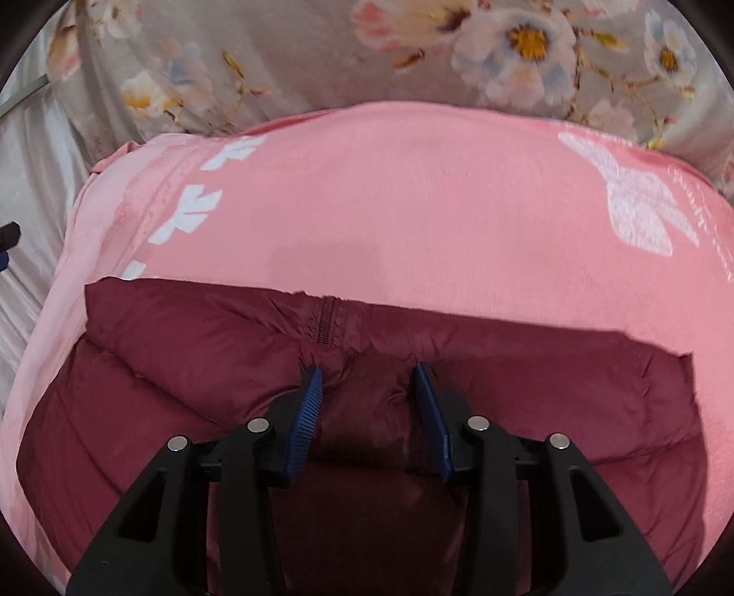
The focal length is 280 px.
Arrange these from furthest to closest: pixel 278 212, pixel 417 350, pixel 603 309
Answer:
pixel 278 212
pixel 603 309
pixel 417 350

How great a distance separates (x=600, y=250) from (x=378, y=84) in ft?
1.301

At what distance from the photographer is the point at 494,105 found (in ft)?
1.186

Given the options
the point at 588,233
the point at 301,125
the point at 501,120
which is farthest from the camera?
the point at 301,125

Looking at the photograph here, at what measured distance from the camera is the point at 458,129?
316 millimetres

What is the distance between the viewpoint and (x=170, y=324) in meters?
0.156

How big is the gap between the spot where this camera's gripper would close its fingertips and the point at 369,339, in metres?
0.021

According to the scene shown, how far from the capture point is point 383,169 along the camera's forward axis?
29.0 centimetres

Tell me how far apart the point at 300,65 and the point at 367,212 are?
12.39 inches

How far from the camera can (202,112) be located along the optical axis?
1.349ft

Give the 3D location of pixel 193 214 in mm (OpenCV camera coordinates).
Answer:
(-235, -113, 317)

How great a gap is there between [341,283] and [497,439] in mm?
167

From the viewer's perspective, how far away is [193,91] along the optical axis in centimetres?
35.5

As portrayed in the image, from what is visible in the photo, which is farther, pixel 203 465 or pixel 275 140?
pixel 275 140

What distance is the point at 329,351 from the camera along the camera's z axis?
0.466ft

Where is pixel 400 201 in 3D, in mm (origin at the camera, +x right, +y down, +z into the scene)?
(32, -93, 260)

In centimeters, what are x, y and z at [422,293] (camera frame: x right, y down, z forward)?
(4.0, -0.3, 20.0)

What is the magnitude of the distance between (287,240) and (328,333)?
14.1 centimetres

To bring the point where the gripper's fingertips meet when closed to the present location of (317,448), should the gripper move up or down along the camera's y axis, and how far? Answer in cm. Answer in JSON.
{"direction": "down", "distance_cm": 3.0}

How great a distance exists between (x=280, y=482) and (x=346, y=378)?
73 millimetres

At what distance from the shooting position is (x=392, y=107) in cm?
37.5

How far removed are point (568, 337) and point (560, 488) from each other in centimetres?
11.9

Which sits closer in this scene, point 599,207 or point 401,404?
point 401,404

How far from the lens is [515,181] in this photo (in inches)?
9.87

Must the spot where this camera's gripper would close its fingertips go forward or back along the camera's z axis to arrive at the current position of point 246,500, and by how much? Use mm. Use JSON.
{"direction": "back", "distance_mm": 82}

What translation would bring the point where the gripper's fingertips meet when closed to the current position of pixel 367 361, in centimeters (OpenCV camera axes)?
(-0.1, -0.5, 0.7)

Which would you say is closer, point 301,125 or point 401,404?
point 401,404
